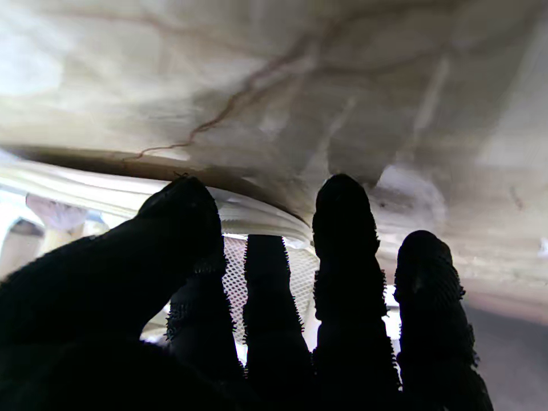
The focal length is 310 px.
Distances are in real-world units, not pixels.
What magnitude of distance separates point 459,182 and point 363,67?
0.048m

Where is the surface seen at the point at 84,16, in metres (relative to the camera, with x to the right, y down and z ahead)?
(-0.029, -0.029, 0.051)

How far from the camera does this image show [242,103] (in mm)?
65

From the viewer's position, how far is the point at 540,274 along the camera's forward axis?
17.4cm

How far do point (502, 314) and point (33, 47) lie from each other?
582mm

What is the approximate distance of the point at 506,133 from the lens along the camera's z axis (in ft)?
0.172

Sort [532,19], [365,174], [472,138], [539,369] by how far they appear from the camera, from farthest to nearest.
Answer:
[539,369] → [365,174] → [472,138] → [532,19]

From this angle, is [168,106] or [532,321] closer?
[168,106]

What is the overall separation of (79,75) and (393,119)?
67mm

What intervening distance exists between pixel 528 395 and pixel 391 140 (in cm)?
54.3

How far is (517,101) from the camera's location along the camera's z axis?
44 mm

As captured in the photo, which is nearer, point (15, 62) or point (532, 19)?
point (532, 19)

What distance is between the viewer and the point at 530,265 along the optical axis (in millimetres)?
153

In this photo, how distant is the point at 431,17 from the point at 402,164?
0.141 ft

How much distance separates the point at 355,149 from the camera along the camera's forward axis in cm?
7.3

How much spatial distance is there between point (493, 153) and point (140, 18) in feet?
0.220

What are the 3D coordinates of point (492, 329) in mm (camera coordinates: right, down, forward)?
(333, 188, 443)

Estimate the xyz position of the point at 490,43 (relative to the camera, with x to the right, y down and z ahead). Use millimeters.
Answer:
(26, -20, 36)

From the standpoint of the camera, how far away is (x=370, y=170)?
0.083m

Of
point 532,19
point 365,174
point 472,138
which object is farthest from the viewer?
point 365,174

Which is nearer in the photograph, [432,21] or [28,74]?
[432,21]

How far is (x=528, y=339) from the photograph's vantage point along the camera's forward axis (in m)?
0.419

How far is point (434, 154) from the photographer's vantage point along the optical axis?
0.217ft
